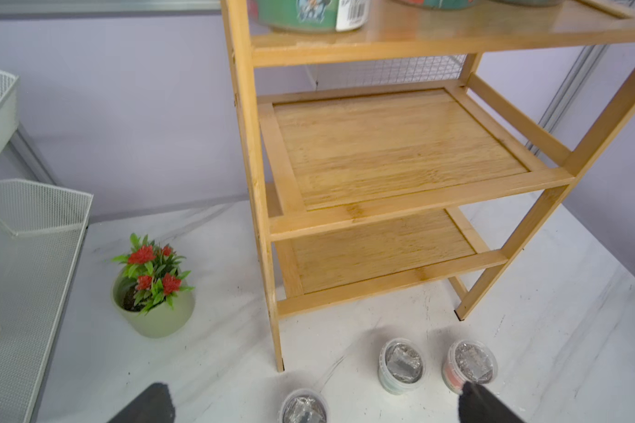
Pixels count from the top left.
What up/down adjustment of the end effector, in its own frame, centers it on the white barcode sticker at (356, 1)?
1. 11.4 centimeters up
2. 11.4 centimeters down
1
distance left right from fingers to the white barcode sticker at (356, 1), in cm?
2.0 centimeters right
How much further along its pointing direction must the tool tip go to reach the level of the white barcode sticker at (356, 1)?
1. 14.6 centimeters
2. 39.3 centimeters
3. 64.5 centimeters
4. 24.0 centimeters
1
